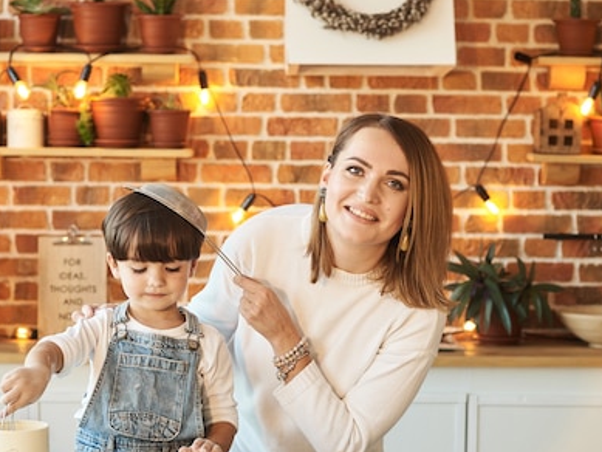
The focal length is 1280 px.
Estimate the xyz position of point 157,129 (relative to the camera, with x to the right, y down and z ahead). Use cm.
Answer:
(-50, -34, 444)

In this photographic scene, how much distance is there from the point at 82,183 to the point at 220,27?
745mm

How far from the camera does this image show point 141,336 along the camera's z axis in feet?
8.47

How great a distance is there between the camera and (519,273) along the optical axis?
4.51m

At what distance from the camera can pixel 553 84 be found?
182 inches

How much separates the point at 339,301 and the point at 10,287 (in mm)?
2231

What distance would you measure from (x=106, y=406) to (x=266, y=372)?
35cm

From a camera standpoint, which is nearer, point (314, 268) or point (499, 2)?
point (314, 268)

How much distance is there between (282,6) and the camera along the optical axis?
15.0 feet

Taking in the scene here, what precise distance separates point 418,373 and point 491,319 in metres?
1.82

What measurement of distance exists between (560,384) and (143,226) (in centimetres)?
215

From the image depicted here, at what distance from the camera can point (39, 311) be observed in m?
4.47

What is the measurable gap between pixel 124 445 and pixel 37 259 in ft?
7.05

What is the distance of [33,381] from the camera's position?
7.39 feet

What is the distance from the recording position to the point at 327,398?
2.53m

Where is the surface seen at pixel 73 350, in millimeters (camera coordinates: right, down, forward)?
(-447, 245, 2507)

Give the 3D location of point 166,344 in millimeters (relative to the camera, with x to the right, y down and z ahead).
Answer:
(-272, 239, 2579)

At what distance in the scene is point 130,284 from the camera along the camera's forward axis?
2.55 m

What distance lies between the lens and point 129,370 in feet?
8.44

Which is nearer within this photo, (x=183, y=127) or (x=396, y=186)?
(x=396, y=186)

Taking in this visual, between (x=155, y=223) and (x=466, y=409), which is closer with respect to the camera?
(x=155, y=223)
